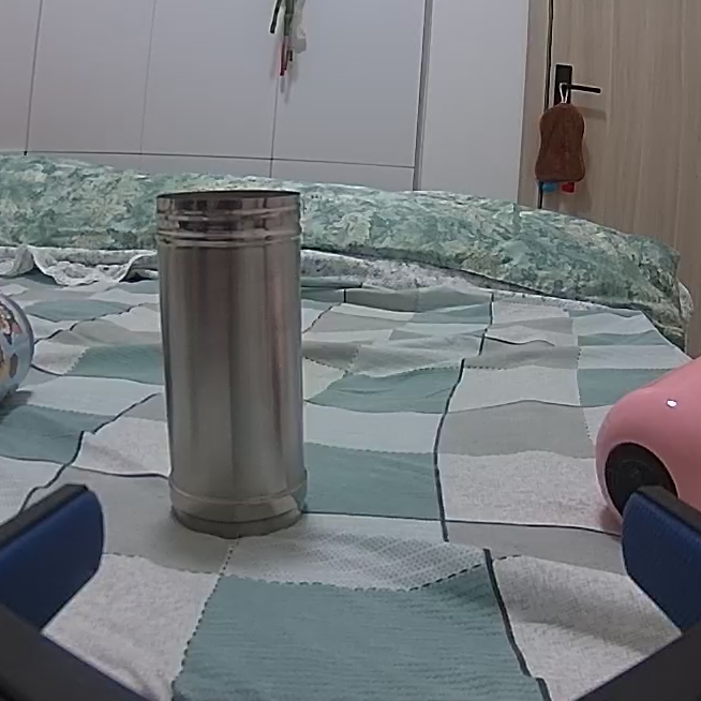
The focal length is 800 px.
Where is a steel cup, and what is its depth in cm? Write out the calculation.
Pixel: (233, 361)
Edge pixels: (163, 364), (301, 361)
Size in the image = √((301 - 163)² + (364 - 361)²) = 138 px
Real size ≈ 6.0 cm
Distance from the camera = focal length · real size / size in the image = 800 · 6.0 / 138 = 34.8 cm
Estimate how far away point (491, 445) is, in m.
0.477
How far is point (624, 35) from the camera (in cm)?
222.4
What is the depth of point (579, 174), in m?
2.243
